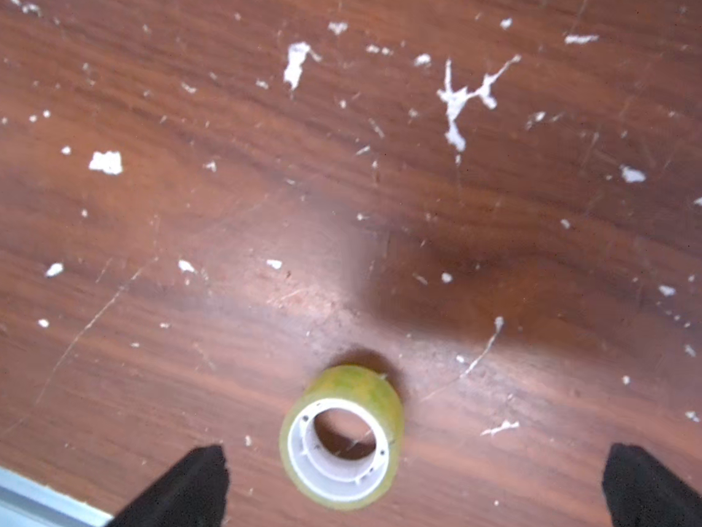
[request] How far is the fingertip position from the yellow roll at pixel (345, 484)? Reply in plain English.
[reply] It's 6.8 cm.
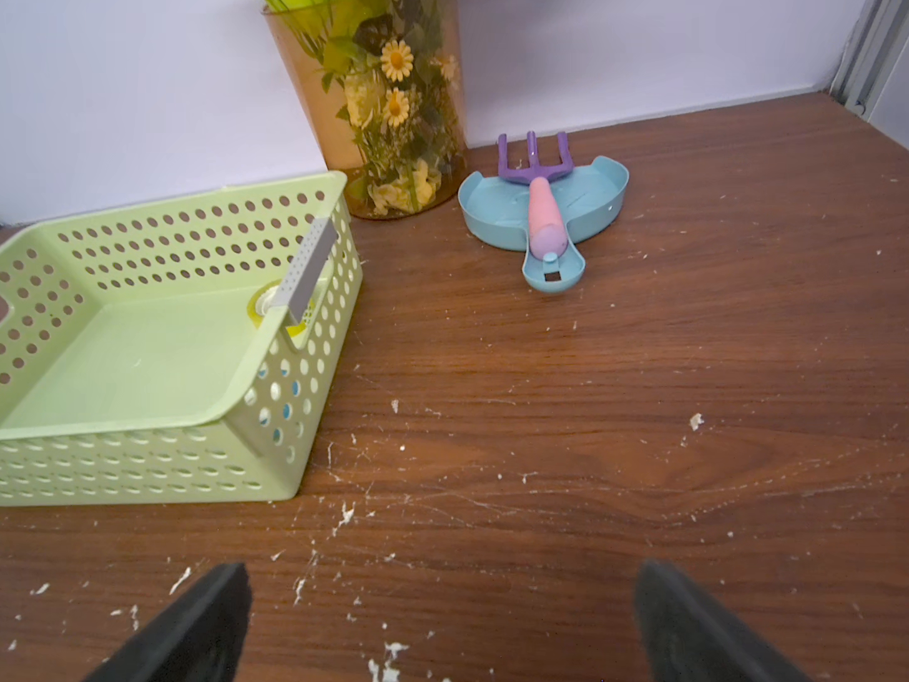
[request] How far is the fingertip position from the light green storage box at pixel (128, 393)? Reply in plain English.
[reply] It's 33.8 cm.
